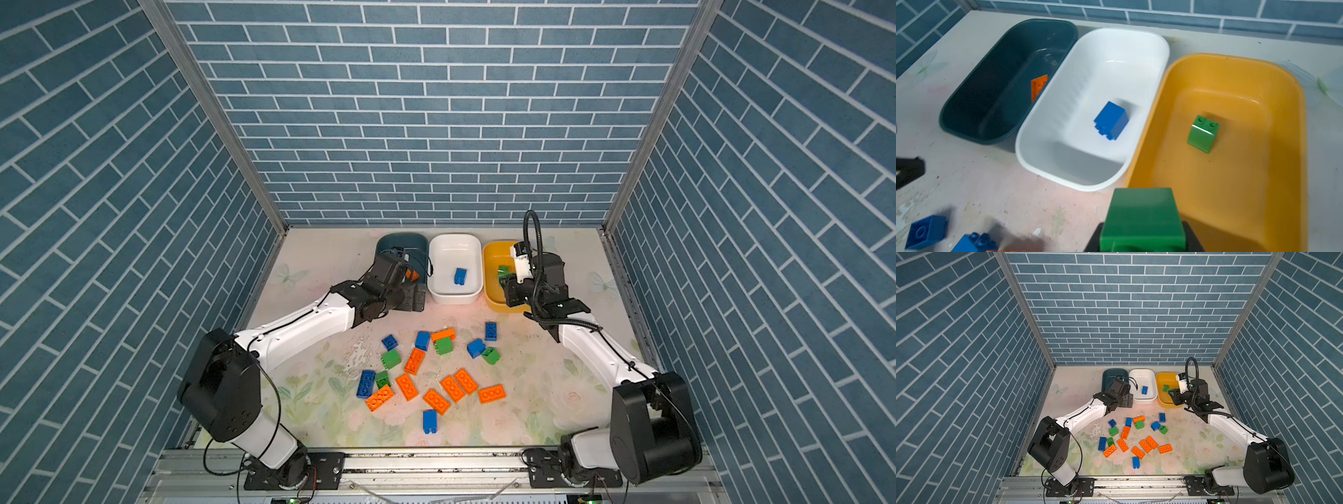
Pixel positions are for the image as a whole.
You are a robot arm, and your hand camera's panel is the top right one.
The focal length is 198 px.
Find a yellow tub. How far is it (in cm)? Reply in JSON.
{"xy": [1249, 172], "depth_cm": 25.5}
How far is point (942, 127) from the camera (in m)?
0.294
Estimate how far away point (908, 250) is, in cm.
28.5
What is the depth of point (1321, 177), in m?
0.242
